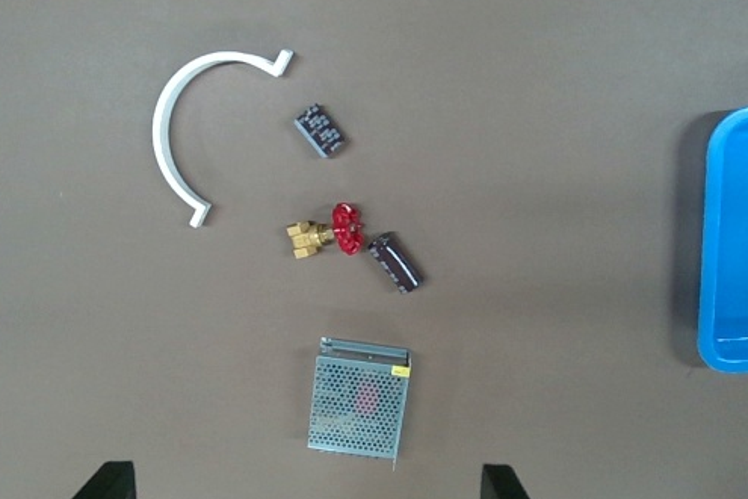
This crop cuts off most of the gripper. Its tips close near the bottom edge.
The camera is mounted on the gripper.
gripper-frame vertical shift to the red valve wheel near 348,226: 0.073 meters up
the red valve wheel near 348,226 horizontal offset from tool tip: 0.013 meters right
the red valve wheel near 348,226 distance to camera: 0.573 meters
